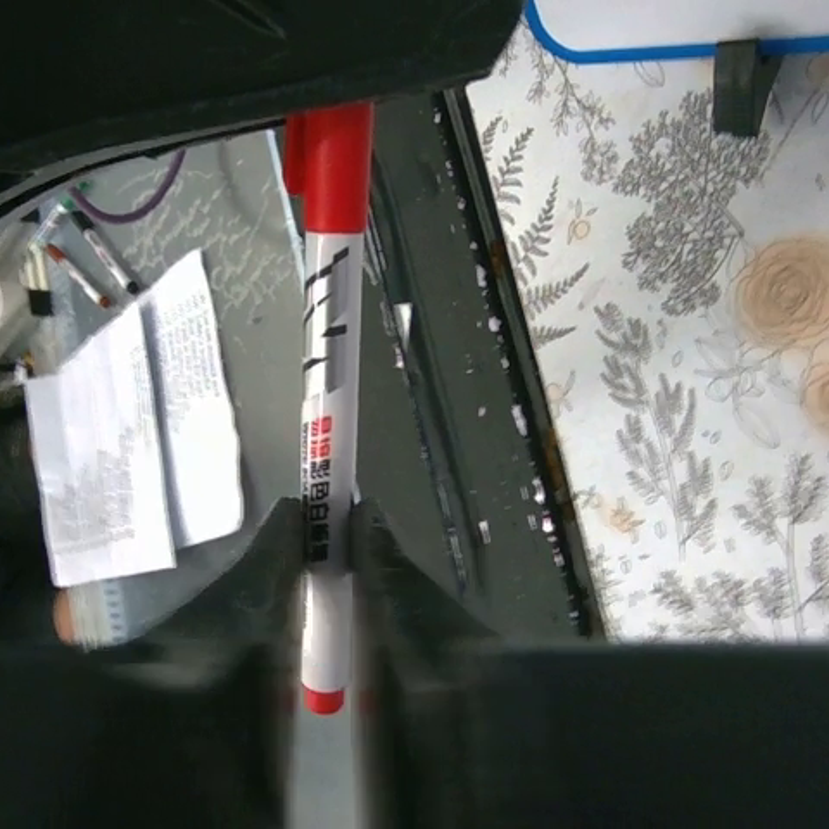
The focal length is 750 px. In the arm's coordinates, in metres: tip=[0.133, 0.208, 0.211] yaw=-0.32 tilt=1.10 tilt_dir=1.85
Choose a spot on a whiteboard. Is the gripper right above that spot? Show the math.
Whiteboard: at (672, 38)
Spot straight below the gripper: (734, 451)
Error right in the image ≈ -0.012 m
Error up in the image ≈ 0.150 m
Image right, in the arm's axes = (cos(yaw), sin(yaw)) = (cos(-0.32), sin(-0.32)) = (0.949, -0.315)
Image up, in the arm's axes = (-sin(yaw), cos(yaw)) = (0.315, 0.949)
Move = error right · image right + error up · image up = -0.012 · (0.949, -0.315) + 0.150 · (0.315, 0.949) = (0.036, 0.146) m
Target = tip + move = (0.133, 0.208) + (0.036, 0.146) = (0.169, 0.354) m
Distance to move = √(0.036² + 0.146²) = 0.150 m
Lined up (within 0.02 m)? 0.150 ≥ 0.02, so no
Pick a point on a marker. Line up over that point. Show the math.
Marker: at (327, 142)
Spot straight below the gripper: (734, 451)
Error right in the image ≈ 0.020 m (measured parallel to the ground, though from here the point appears left of the landing spot)
Error up in the image ≈ 0.064 m
Image right, in the arm's axes = (cos(yaw), sin(yaw)) = (cos(-0.32), sin(-0.32)) = (0.949, -0.315)
Image up, in the arm's axes = (-sin(yaw), cos(yaw)) = (0.315, 0.949)
Move = error right · image right + error up · image up = 0.020 · (0.949, -0.315) + 0.064 · (0.315, 0.949) = (0.039, 0.054) m
Target = tip + move = (0.133, 0.208) + (0.039, 0.054) = (0.172, 0.262) m
Distance to move = √(0.039² + 0.054²) = 0.067 m
Already lined up (within 0.02 m)? 0.067 ≥ 0.02, so no
